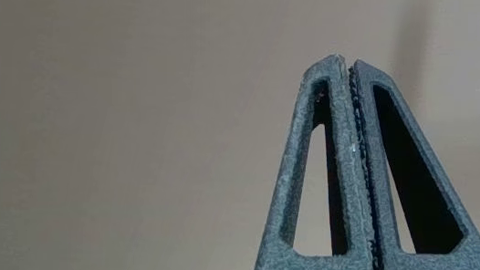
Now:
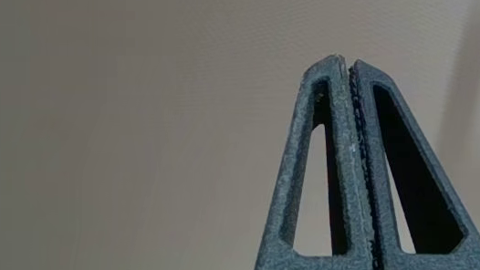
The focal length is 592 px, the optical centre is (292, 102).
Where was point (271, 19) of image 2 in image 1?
[204, 21]
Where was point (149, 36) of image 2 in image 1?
[84, 39]
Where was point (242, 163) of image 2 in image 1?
[187, 164]
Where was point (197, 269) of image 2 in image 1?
[152, 269]
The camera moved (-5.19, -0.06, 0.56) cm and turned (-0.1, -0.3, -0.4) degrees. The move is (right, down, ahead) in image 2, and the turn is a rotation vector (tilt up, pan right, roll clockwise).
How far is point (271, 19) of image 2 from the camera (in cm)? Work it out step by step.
Match in image 1: (204, 21)
Lens distortion: small
Without the rotation = (204, 21) rotated by (0.1, 0.3, 0.4) degrees = (208, 19)
Parallax in x = 208 - 271 = -63 px
Pixels from centre = 208 - 292 = -84 px
Depth = (focal length * move right - pixels from centre * move ahead) / parallax = (592 * (-5.19) - (-84) * 0.56) / (-63) = (-3072.48 - (-47.04)) / (-63) = -3025.44 / (-63) = 48.0 cm
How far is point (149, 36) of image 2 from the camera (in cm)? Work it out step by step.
Match in image 1: (84, 39)
Lens distortion: small
Without the rotation = (84, 39) rotated by (0.1, 0.3, 0.4) degrees = (88, 37)
Parallax in x = 88 - 149 = -61 px
Pixels from centre = 88 - 292 = -204 px
Depth = (focal length * move right - pixels from centre * move ahead) / parallax = (592 * (-5.19) - (-204) * 0.56) / (-61) = (-3072.48 - (-114.24)) / (-61) = -2958.24 / (-61) = 48.5 cm
